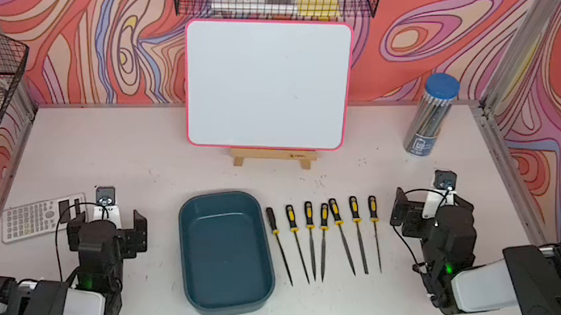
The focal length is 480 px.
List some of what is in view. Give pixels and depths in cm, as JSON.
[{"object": "yellow box in basket", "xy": [312, 3], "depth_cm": 83.5}, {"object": "pink framed whiteboard", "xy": [250, 83], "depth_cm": 102.6}]
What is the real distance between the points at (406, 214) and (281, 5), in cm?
43.2
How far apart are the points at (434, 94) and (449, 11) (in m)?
0.219
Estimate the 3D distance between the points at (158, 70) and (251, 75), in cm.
27.5
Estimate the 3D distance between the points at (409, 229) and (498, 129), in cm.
53.4
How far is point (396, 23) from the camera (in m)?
1.091
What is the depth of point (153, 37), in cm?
111.2
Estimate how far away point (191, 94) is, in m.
1.042
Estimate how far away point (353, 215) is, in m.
1.017
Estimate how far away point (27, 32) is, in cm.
109.2
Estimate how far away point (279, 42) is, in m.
0.997
